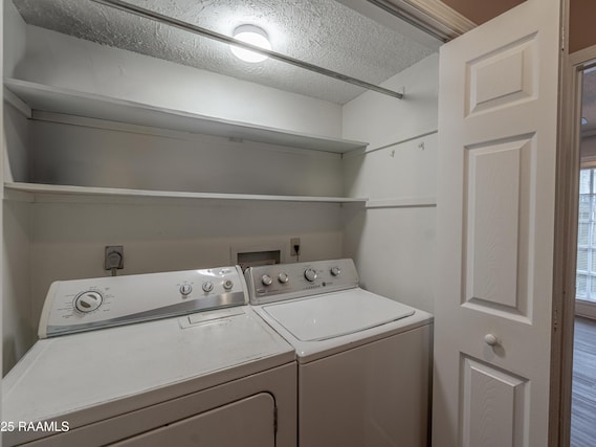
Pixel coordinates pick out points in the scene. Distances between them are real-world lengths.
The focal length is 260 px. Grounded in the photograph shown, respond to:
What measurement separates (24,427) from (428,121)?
1934mm

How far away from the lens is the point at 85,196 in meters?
1.41

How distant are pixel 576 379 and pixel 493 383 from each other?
6.94 feet

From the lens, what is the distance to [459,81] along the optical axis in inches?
42.9

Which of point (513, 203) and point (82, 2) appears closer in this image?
point (513, 203)

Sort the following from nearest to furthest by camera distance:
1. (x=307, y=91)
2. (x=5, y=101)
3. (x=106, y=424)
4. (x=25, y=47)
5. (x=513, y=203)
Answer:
1. (x=106, y=424)
2. (x=513, y=203)
3. (x=5, y=101)
4. (x=25, y=47)
5. (x=307, y=91)

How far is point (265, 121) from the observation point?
187cm

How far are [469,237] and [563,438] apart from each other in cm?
103

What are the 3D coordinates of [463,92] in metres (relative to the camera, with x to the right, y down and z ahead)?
(0.70, -0.55, 1.08)

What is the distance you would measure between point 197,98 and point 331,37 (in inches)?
34.4

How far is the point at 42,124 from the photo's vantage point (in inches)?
53.5

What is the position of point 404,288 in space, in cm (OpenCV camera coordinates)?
(68, 41, 163)

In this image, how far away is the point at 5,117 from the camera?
3.62 ft

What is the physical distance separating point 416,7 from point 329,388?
1.49 metres

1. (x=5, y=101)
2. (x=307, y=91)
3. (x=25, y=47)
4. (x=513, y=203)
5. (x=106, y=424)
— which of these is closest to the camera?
(x=106, y=424)

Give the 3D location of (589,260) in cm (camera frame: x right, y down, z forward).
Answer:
(409, 52, 349)

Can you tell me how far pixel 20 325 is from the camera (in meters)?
1.23

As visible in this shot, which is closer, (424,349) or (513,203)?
(513,203)

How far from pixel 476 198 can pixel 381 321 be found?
68 centimetres

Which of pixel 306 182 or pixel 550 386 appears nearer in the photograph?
pixel 550 386

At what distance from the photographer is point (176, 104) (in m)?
1.62

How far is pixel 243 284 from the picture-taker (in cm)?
150

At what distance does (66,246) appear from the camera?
4.59 feet
